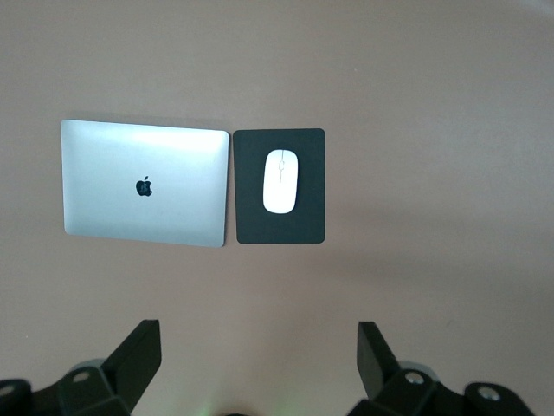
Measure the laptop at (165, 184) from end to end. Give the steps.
Physical size ~ 30.6 cm
Opposite edges: (62, 177), (226, 189)
Size in pixels = sqrt((226 - 62)**2 + (189 - 177)**2) = 164 px
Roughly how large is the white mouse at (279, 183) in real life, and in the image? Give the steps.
Physical size ~ 11.2 cm
Opposite edges: (278, 213), (282, 150)
Size in pixels = sqrt((282 - 278)**2 + (213 - 150)**2) = 63 px
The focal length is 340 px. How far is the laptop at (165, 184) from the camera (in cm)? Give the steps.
Depth = focal length * physical size / size in pixels = 340 * 30.6 / 164 = 63.4 cm
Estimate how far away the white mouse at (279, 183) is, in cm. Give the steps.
Depth = focal length * physical size / size in pixels = 340 * 11.2 / 63 = 60.4 cm
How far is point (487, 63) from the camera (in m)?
0.57
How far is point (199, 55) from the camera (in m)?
0.58
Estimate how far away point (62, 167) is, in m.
0.61
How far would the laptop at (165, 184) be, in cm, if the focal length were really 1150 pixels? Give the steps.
Depth = focal length * physical size / size in pixels = 1150 * 30.6 / 164 = 214.6 cm
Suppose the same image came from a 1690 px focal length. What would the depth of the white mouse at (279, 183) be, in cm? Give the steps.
Depth = focal length * physical size / size in pixels = 1690 * 11.2 / 63 = 300.4 cm
